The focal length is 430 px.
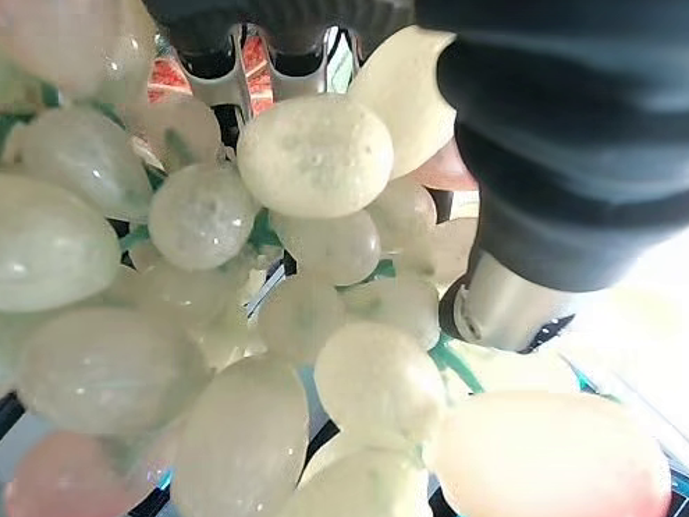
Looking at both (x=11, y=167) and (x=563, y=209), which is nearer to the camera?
(x=563, y=209)

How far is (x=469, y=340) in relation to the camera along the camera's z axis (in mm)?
93

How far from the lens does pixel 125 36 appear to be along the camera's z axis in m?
0.084

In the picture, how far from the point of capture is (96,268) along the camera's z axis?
3.38 inches

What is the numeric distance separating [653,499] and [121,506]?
0.331 ft

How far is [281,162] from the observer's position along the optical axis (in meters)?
0.083

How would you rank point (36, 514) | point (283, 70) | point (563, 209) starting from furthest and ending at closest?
point (283, 70) → point (36, 514) → point (563, 209)

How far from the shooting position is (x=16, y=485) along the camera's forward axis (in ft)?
0.265

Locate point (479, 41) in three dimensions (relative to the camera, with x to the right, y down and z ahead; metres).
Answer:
(0.016, -0.026, 0.052)

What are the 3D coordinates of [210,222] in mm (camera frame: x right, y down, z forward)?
(-26, -7, 85)

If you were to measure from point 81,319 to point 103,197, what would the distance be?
0.98 inches

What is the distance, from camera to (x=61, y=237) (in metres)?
0.080

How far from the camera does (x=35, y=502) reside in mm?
80

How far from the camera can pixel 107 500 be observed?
0.086 metres

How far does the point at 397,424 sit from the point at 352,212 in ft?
0.148

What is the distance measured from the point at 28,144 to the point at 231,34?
4.5 centimetres

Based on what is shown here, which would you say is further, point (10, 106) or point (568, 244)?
point (10, 106)
